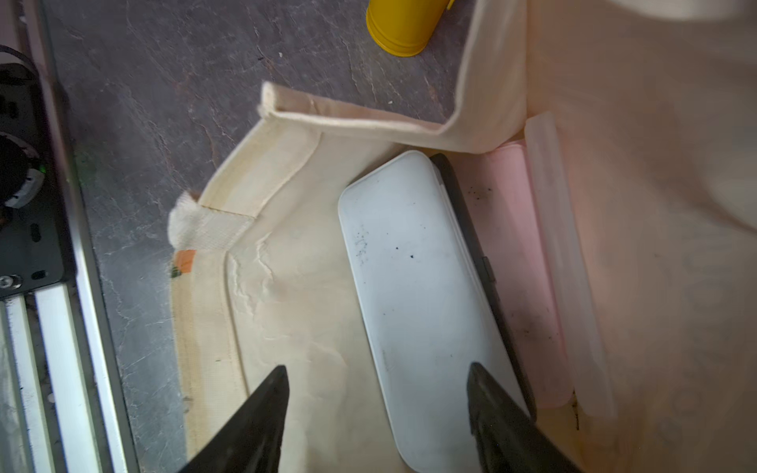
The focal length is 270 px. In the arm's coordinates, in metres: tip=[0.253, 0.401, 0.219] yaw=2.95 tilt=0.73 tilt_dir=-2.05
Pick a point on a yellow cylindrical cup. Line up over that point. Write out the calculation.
Yellow cylindrical cup: at (401, 24)
Spot straight below the gripper: (328, 325)
Offset right in the picture ≈ 0.066 m
Offset up in the picture ≈ 0.328 m
Picture right, in the arm's axes = (cos(yaw), sin(yaw)) = (cos(2.95), sin(2.95)) = (-0.982, 0.190)
Picture up, in the arm's axes = (-sin(yaw), cos(yaw)) = (-0.190, -0.982)
Move = offset right × picture right + offset up × picture up = 0.066 × (-0.982, 0.190) + 0.328 × (-0.190, -0.982) = (-0.127, -0.310) m
Target = tip + move = (0.253, 0.401) + (-0.127, -0.310) = (0.126, 0.091) m
Distance to move = √((-0.127)² + (-0.310)²) = 0.335 m
Lined up before the move (within 0.02 m)? 0.335 ≥ 0.02, so no
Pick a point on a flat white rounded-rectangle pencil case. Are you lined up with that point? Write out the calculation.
Flat white rounded-rectangle pencil case: at (409, 279)
Spot straight below the gripper: (328, 325)
Offset right in the picture ≈ 0.040 m
Offset up in the picture ≈ 0.038 m
Picture right, in the arm's axes = (cos(yaw), sin(yaw)) = (cos(2.95), sin(2.95)) = (-0.982, 0.190)
Picture up, in the arm's axes = (-sin(yaw), cos(yaw)) = (-0.190, -0.982)
Move = offset right × picture right + offset up × picture up = 0.040 × (-0.982, 0.190) + 0.038 × (-0.190, -0.982) = (-0.046, -0.030) m
Target = tip + move = (0.253, 0.401) + (-0.046, -0.030) = (0.207, 0.371) m
Distance to move = √((-0.046)² + (-0.030)²) = 0.055 m
Lined up (within 0.02 m)? 0.055 ≥ 0.02, so no
